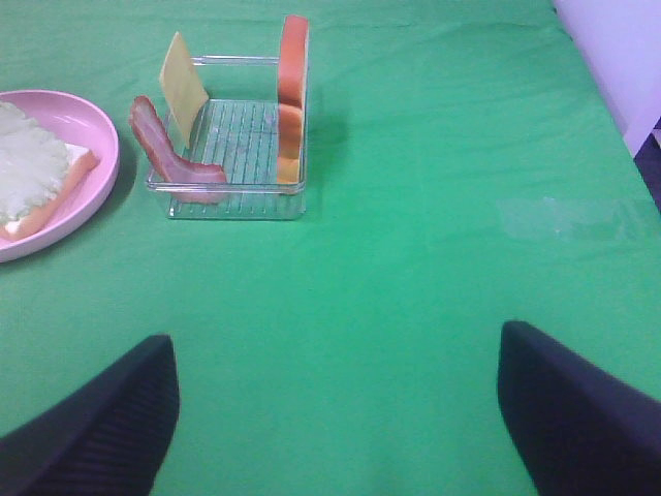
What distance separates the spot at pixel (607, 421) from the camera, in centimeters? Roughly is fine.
Around 8 cm.
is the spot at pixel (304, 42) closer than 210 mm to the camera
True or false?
False.
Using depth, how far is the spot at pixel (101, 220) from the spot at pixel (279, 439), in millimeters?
Around 247 mm.
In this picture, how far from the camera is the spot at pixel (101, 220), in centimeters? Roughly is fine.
Around 45 cm.
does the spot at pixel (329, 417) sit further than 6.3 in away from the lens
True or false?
True.
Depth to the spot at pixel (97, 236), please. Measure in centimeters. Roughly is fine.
Around 44 cm.
